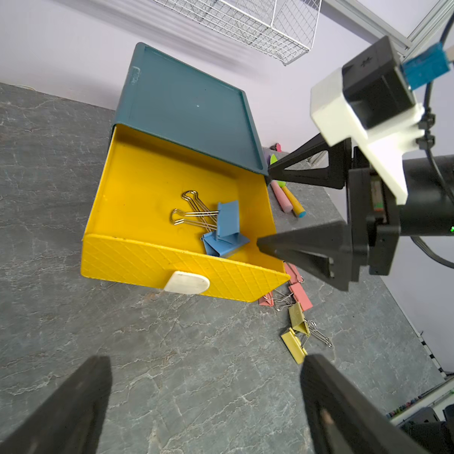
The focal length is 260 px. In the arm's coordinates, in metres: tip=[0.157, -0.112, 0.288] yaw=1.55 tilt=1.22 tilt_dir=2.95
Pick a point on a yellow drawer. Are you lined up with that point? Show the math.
Yellow drawer: at (136, 248)
Where the gripper would land, going straight down: (97, 430)
Offset right in the image: about -0.022 m, ignoring height (the point only appears right of the landing spot because of the viewpoint)
Offset up in the image: about 0.089 m
Image right, in the arm's axes = (cos(yaw), sin(yaw)) = (cos(1.55), sin(1.55)) = (0.021, 1.000)
Image up, in the arm's axes = (-sin(yaw), cos(yaw)) = (-1.000, 0.021)
Move = offset right * image right + offset up * image up = -0.022 * (0.021, 1.000) + 0.089 * (-1.000, 0.021) = (-0.089, -0.020) m
Target = tip + move = (0.157, -0.112) + (-0.089, -0.020) = (0.068, -0.132) m
Distance to move = sqrt((-0.089)^2 + (-0.020)^2) = 0.091 m
Lined up (within 0.02 m)? 0.091 >= 0.02, so no
